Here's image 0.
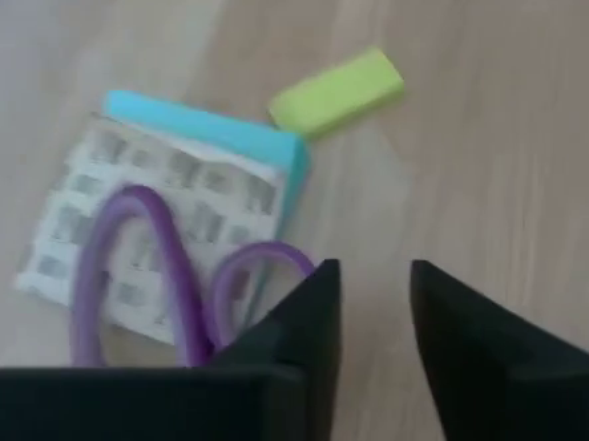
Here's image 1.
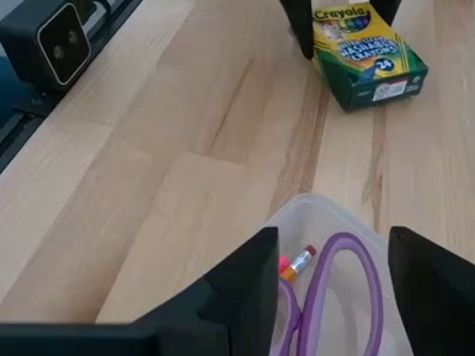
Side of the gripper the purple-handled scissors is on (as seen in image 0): left
